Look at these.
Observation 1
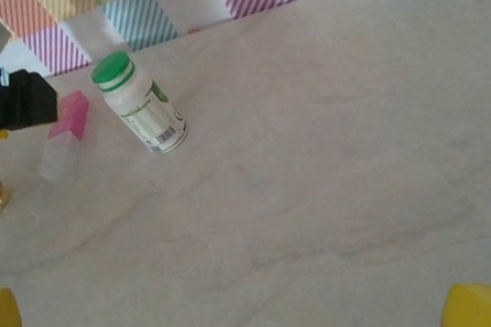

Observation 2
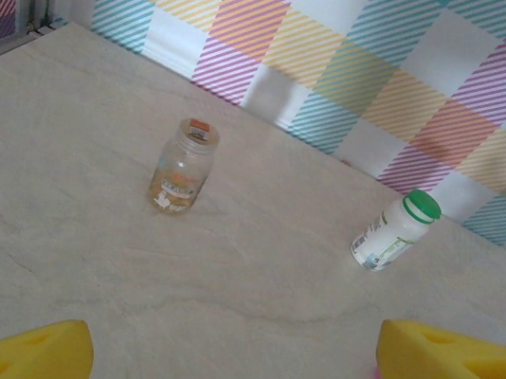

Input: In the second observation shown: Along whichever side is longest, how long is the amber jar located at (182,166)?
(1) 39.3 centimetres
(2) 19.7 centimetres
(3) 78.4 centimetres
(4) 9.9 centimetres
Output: 4
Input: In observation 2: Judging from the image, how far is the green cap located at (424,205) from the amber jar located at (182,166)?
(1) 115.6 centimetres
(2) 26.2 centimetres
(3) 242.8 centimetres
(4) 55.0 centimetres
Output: 2
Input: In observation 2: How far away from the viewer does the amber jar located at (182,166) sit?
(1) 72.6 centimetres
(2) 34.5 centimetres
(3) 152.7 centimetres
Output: 2
